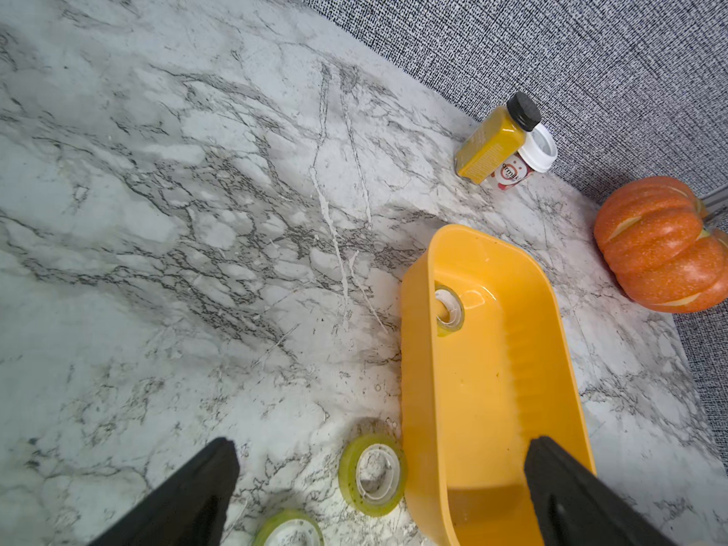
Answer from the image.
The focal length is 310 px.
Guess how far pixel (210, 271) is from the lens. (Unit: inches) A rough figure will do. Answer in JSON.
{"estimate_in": 9}
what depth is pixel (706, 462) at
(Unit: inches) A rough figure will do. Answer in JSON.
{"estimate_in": 17}
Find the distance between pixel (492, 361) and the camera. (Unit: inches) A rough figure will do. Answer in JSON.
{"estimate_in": 12}
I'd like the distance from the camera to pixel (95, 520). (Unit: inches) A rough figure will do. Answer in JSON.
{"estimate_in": 6}
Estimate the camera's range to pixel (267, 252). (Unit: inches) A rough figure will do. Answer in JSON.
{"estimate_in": 10}
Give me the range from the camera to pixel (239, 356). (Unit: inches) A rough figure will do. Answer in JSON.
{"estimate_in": 8}
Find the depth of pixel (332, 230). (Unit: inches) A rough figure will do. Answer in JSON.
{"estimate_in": 11}
